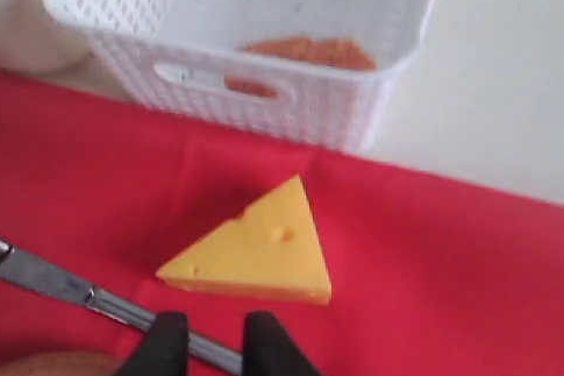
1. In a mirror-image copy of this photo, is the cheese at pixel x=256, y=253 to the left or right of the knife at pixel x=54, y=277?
Left.
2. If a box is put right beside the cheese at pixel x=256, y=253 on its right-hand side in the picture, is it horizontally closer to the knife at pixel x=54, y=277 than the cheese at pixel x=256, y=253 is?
No.
